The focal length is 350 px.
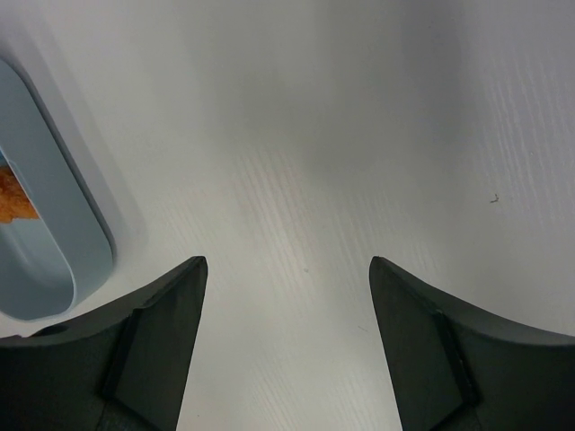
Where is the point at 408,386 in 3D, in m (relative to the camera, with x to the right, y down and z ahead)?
(0.035, 0.050, 0.104)

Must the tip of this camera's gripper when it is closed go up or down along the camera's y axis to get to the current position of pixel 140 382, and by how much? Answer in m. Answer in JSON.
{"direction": "down", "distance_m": 0.021}

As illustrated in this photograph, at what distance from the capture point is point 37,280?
28.9cm

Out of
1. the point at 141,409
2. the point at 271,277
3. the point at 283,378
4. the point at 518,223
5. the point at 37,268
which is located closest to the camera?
the point at 141,409

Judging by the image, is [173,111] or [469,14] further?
[173,111]

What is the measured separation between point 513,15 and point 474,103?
0.129ft

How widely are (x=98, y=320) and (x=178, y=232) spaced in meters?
0.168

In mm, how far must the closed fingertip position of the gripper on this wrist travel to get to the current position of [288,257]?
82

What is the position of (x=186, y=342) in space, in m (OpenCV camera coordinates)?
(-0.036, 0.042, 0.121)

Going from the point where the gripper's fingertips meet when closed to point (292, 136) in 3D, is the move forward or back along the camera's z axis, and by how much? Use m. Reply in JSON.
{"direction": "forward", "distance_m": 0.053}

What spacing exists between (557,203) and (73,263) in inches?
11.37

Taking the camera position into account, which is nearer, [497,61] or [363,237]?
[497,61]

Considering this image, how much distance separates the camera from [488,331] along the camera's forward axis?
2.80 inches

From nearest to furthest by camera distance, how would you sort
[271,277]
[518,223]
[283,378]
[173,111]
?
[518,223] → [173,111] → [271,277] → [283,378]

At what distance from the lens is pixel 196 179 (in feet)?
0.746

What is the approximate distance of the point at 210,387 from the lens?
0.967 ft

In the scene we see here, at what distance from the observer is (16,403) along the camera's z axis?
52mm

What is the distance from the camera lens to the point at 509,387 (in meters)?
0.057

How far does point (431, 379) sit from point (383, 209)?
127 millimetres

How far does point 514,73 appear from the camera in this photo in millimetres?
165

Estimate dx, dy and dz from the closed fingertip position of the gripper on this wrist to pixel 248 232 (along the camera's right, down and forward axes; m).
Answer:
(-0.026, -0.011, 0.083)

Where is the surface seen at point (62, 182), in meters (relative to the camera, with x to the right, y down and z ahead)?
(-0.156, -0.025, 0.238)

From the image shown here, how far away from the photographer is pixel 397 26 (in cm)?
17.0

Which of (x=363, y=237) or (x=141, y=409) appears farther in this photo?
(x=363, y=237)

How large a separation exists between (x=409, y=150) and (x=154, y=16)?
0.161 m

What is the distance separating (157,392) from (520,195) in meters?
0.189

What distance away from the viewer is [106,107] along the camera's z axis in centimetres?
22.5
